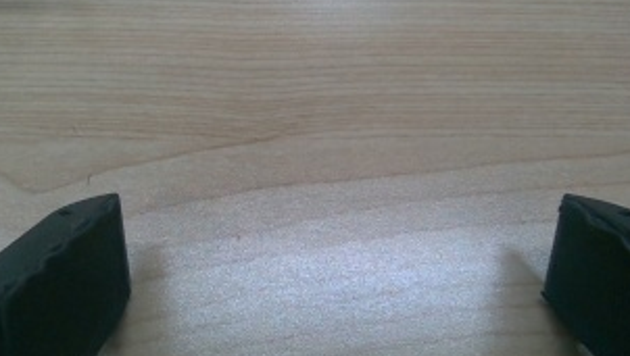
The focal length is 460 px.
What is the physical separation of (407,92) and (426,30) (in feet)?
0.09

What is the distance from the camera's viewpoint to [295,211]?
0.395 ft

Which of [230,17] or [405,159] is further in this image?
[230,17]

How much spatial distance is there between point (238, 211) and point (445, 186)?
57 millimetres

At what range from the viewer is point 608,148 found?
133 mm

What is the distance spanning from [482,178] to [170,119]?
0.09m

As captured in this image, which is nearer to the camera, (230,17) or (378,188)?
(378,188)

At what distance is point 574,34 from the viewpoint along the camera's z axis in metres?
0.15

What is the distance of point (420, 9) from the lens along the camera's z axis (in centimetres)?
15.9

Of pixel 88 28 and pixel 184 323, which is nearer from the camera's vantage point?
pixel 184 323

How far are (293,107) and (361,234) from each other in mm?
45

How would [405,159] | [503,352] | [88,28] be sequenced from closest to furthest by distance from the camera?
[503,352]
[405,159]
[88,28]

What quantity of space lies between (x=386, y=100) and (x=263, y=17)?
2.07 inches

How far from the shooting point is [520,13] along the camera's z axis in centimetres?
15.9

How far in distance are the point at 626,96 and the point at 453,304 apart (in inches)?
3.54

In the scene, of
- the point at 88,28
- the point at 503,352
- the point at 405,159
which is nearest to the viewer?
the point at 503,352

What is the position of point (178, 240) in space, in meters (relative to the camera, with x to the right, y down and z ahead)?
(-0.035, 0.016, 0.115)

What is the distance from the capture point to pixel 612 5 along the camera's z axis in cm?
16.2

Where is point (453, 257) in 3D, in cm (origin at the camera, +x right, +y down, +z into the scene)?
(3.5, 2.0, 11.6)

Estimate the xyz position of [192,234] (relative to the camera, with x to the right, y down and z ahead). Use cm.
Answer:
(-3.2, 1.5, 11.6)

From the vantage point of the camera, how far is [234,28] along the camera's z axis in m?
0.15

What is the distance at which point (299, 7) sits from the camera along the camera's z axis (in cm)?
15.8

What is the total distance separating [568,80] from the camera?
0.476 ft
